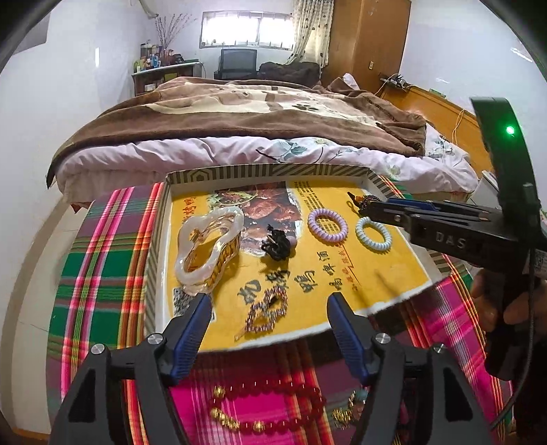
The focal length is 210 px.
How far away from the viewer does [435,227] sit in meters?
0.10

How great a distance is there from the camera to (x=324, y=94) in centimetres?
155.5

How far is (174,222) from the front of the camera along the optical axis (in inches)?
9.47

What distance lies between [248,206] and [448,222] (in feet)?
0.74

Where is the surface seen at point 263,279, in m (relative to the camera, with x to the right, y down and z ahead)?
(-0.010, 0.054, 0.197)

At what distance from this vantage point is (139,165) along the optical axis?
0.48 meters

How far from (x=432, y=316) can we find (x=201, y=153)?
587 millimetres

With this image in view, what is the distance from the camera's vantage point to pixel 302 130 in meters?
0.65

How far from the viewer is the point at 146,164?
489mm

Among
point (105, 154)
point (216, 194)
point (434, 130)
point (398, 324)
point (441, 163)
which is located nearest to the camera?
point (398, 324)

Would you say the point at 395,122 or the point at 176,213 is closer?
the point at 176,213

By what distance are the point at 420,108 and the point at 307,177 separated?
1.76 meters

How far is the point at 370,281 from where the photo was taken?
0.21m

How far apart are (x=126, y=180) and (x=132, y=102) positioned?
46.9 cm

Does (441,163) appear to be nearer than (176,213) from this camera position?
No

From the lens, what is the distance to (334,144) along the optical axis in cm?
61.3

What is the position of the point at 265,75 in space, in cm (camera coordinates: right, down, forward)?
(-8.4, -162.5, 194.0)
